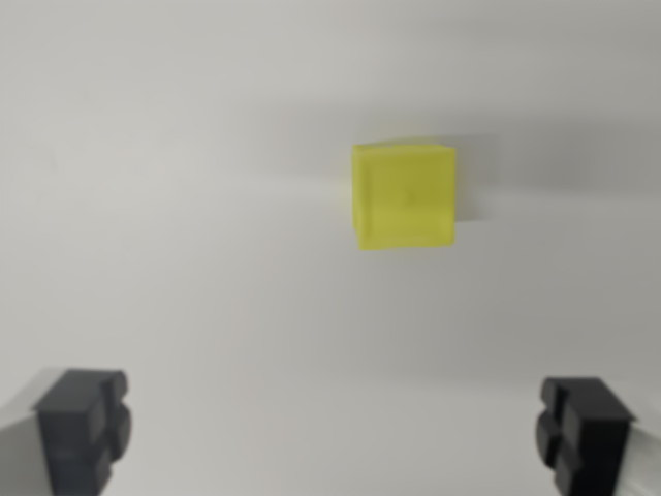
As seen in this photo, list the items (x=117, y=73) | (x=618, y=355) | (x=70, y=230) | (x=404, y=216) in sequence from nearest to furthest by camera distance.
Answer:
(x=404, y=216)
(x=117, y=73)
(x=70, y=230)
(x=618, y=355)

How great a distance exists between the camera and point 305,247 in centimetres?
34.9

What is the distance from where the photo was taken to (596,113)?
330 millimetres

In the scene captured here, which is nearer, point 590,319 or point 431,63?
point 431,63

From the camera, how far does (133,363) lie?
0.369m

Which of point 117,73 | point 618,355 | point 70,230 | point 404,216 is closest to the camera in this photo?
point 404,216

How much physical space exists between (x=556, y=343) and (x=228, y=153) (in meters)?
0.259

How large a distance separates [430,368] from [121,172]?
0.810 feet

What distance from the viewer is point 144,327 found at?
36.2 cm

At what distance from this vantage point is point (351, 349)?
0.369 metres

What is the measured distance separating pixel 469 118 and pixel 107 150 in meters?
0.228

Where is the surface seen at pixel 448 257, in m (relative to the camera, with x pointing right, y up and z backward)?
(0.074, -0.006, -0.353)

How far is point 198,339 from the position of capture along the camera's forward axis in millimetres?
365

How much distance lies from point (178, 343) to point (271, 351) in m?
0.065

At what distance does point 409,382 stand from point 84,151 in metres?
0.267

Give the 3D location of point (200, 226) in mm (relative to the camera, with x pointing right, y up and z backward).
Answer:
(-90, 15, -344)

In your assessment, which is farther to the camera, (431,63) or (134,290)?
(134,290)

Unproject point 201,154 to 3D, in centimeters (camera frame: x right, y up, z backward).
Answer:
(-8.7, 6.0, -33.3)

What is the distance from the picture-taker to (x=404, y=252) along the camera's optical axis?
0.351 metres

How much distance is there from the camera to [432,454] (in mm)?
392

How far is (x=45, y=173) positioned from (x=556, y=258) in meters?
0.338

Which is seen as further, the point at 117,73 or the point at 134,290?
the point at 134,290

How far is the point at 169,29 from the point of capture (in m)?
0.314
